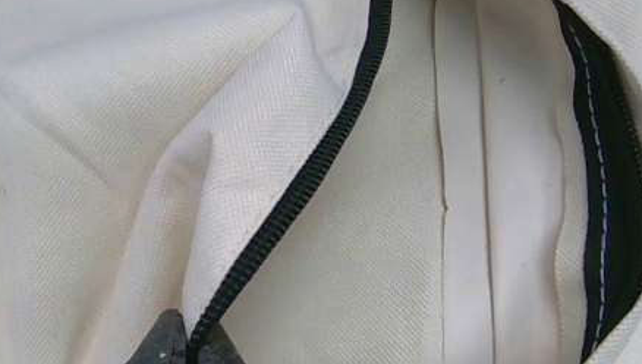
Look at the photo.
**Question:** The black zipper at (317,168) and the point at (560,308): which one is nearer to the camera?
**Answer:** The black zipper at (317,168).

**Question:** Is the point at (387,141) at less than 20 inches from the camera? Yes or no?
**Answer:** Yes.

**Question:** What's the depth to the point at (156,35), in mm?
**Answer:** 164 millimetres.

